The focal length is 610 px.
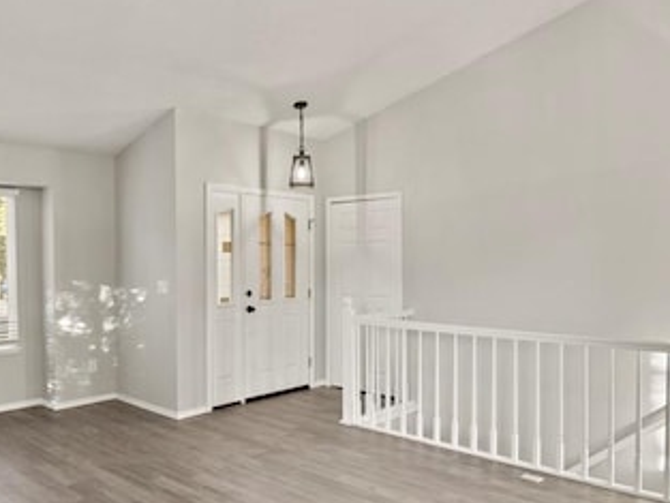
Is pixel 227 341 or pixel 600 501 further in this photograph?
pixel 227 341

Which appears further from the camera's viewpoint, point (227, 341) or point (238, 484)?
point (227, 341)

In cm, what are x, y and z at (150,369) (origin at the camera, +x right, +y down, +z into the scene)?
(-172, 111, 561)

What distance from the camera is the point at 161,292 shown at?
5.50 meters

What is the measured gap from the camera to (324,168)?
6726 millimetres

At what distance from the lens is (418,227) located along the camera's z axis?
5.96 m

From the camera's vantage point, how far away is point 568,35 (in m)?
5.04

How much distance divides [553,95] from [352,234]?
2369mm

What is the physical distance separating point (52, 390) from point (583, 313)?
478 centimetres

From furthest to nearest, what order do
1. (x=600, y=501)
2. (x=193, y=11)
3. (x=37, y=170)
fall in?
1. (x=37, y=170)
2. (x=193, y=11)
3. (x=600, y=501)

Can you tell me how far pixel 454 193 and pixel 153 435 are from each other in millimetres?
3353

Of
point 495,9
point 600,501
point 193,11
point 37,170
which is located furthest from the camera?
point 37,170

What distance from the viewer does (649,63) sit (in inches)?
183

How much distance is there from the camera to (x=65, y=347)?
5.75 metres

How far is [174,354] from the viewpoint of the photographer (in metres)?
5.32

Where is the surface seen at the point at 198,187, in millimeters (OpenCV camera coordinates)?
(-1235, -562, 5518)

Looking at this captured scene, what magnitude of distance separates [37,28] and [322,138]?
130 inches

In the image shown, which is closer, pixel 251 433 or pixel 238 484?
pixel 238 484

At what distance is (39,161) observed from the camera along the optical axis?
18.6 feet

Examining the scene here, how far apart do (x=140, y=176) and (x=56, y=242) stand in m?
0.99

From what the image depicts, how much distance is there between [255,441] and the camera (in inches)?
179

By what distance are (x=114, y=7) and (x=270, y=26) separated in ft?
3.49

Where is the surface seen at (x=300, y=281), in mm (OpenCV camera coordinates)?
(-371, 332, 6492)
